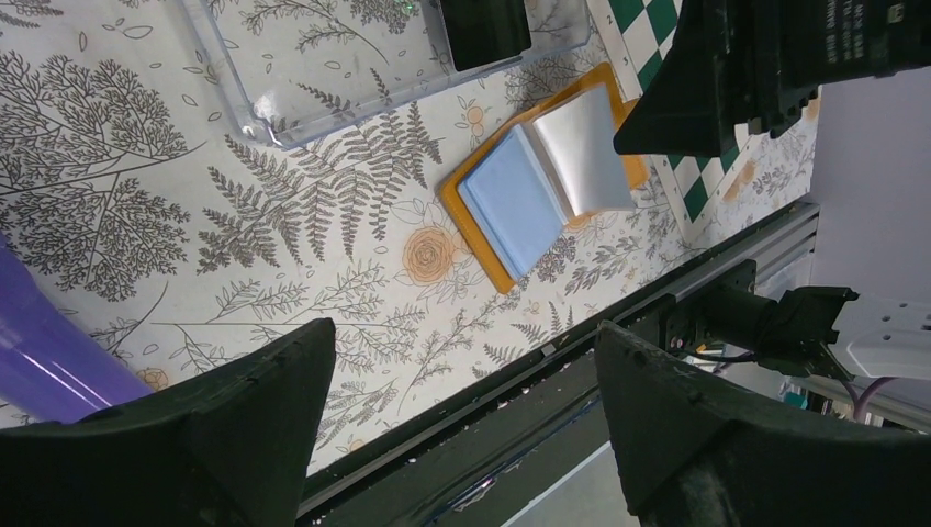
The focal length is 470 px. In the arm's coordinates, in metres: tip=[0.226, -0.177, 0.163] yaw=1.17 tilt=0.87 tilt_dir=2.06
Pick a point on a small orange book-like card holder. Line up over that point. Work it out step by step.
Small orange book-like card holder: pixel (477, 246)
Spot straight below the gripper: (304, 251)
Offset right in the image: about 0.118 m
Offset up in the image: about -0.010 m
Image right, in the arm's axes = (cos(yaw), sin(yaw)) = (cos(1.17), sin(1.17)) = (0.390, 0.921)
Image up, in the arm's axes = (-sin(yaw), cos(yaw)) = (-0.921, 0.390)
Move = offset right * image right + offset up * image up = 0.118 * (0.390, 0.921) + (-0.010) * (-0.921, 0.390) = (0.055, 0.105) m
Target = tip + move = (0.226, -0.177) + (0.055, 0.105) = (0.281, -0.072) m
Distance to move = sqrt(0.055^2 + 0.105^2) = 0.119 m
Lined up to begin with (within 0.02 m)? 0.119 >= 0.02, so no
